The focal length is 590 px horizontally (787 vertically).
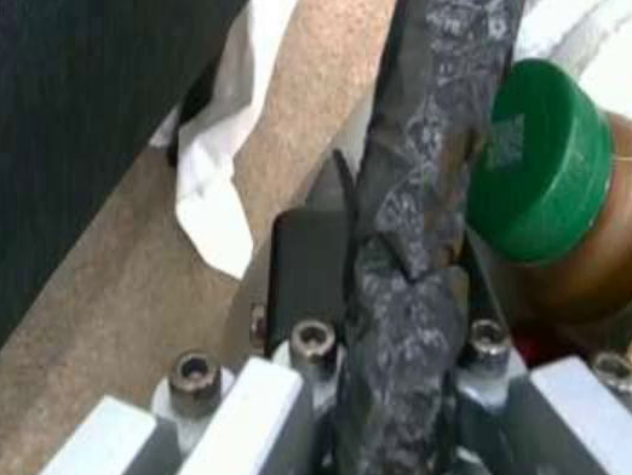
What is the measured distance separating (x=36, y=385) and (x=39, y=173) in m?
0.259

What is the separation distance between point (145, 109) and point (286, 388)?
0.591ft

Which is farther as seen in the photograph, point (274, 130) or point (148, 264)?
point (274, 130)

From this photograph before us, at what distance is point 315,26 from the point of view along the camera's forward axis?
0.574 meters

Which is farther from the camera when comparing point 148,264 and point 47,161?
point 148,264

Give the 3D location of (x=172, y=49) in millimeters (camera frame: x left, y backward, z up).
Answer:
(59, -239, 58)

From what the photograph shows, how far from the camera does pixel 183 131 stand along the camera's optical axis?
428 mm

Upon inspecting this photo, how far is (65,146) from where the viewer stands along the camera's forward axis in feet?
0.612

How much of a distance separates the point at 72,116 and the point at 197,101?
25.7 cm

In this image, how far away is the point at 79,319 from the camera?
1.383 ft

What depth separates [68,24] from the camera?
154mm

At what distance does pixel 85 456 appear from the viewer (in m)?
0.080

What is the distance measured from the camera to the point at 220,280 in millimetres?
467

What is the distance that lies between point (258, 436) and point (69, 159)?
0.142 meters

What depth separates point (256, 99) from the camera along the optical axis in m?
0.406

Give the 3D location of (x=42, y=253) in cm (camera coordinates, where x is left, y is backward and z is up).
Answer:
(10.0, -21.5, -0.4)

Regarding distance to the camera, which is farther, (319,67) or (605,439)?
(319,67)
